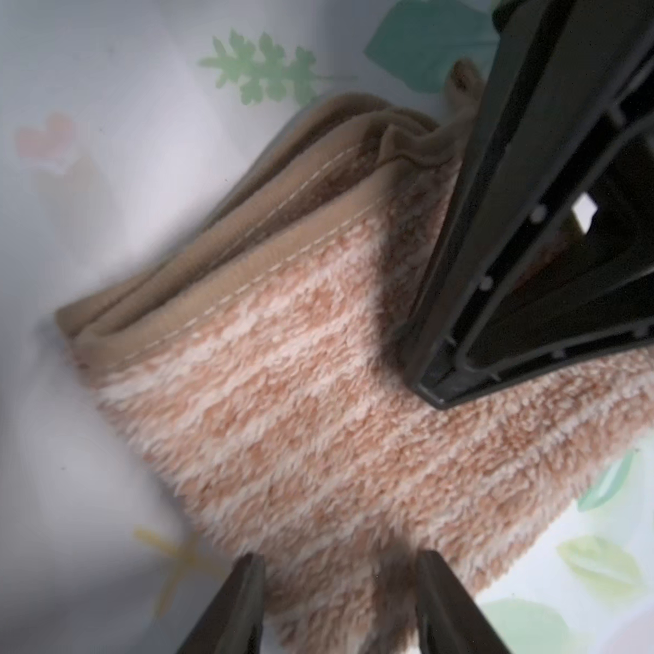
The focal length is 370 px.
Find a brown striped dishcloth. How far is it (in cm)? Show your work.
Location: (240, 375)
Opposite edges: (242, 182), (527, 547)
Size in pixels = √((527 − 242)² + (547 − 182)²) = 463 px
Real size ≈ 13.0 cm
Depth = focal length × real size ÷ size in pixels = 370 × 13.0 ÷ 463 = 10.4 cm
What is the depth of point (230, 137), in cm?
10.7
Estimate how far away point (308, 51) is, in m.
0.112
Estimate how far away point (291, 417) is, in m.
0.102
